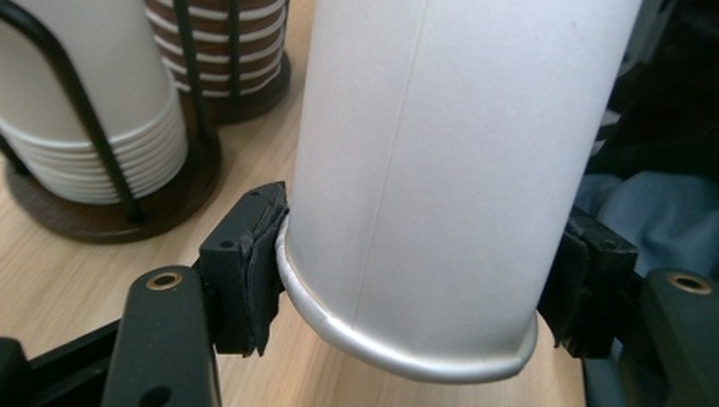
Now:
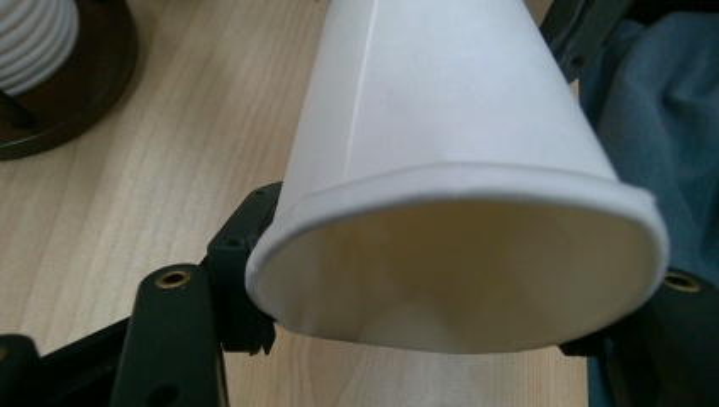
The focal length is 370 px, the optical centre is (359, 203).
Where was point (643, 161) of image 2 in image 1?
hidden
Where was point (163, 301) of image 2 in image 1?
on the gripper
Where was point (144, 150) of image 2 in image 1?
hidden
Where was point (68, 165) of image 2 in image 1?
[154, 252]
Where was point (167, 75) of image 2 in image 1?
[237, 193]
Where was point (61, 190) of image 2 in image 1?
[145, 271]
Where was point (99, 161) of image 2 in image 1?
[176, 252]
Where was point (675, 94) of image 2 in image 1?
[651, 235]
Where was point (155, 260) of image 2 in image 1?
hidden
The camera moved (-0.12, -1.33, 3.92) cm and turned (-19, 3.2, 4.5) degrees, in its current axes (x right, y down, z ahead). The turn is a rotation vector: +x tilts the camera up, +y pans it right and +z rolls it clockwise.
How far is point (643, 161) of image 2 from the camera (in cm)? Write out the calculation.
Match in image 1: hidden, so can't triangulate
Depth ~ 19.9 cm
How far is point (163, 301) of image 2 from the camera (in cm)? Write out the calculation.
Match in image 1: it moves with the camera, so can't triangulate
Depth ~ 6.6 cm
